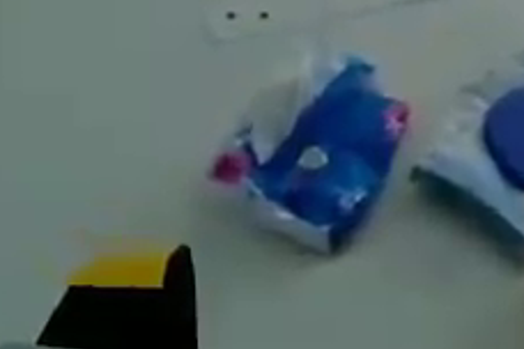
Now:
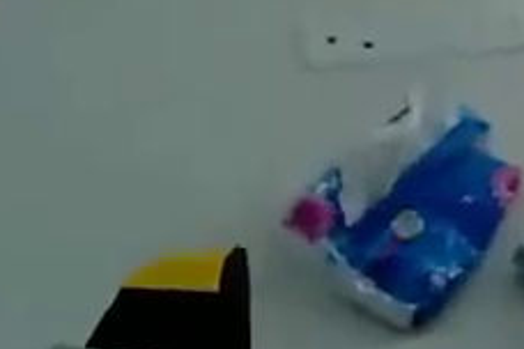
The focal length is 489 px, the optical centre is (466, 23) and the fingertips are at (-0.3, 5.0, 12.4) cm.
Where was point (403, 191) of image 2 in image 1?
[304, 131]
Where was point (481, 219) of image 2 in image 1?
[379, 149]
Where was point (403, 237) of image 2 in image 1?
[310, 170]
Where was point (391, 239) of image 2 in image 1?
[301, 173]
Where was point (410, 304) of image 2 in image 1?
[324, 226]
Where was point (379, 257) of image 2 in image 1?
[292, 189]
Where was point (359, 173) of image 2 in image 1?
[265, 121]
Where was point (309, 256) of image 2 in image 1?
[232, 196]
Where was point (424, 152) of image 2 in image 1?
[317, 96]
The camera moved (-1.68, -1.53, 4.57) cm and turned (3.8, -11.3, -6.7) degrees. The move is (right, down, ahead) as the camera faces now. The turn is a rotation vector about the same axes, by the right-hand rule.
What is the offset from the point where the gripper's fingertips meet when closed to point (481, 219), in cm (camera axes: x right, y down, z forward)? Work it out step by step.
Same point in image 1: (379, 149)
Lens distortion: too large to triangulate
Depth ≈ 27.1 cm
Right of the camera ≈ 0.9 cm
Down from the camera ≈ 11.5 cm
Offset = (right, down, depth) - fingertips = (0.9, 11.5, 27.1) - (-0.3, 5.0, 12.4) = (1.2, 6.5, 14.7) cm
Between the fingers? no
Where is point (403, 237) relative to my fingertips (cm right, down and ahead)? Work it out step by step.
Same point in image 1: (310, 170)
Lens distortion: too large to triangulate
Depth ≈ 24.5 cm
Right of the camera ≈ -3.4 cm
Down from the camera ≈ 11.6 cm
Offset = (right, down, depth) - fingertips = (-3.4, 11.6, 24.5) - (-0.3, 5.0, 12.4) = (-3.1, 6.6, 12.1) cm
Between the fingers? no
